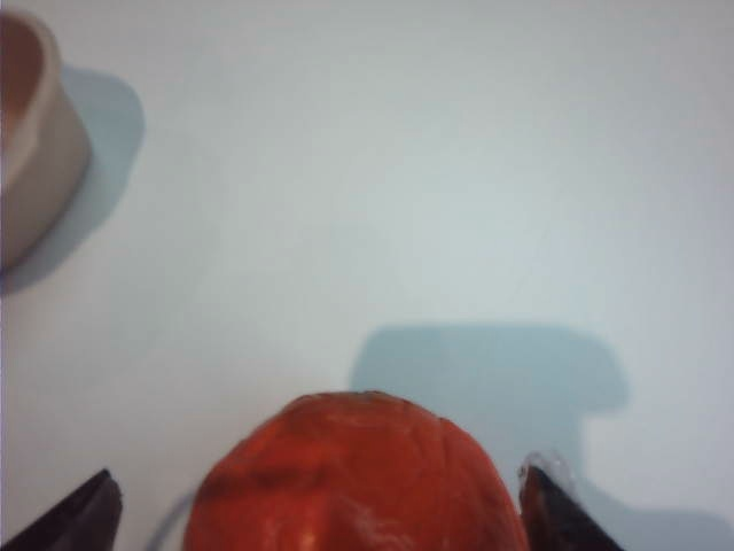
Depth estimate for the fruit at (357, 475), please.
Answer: 9 centimeters
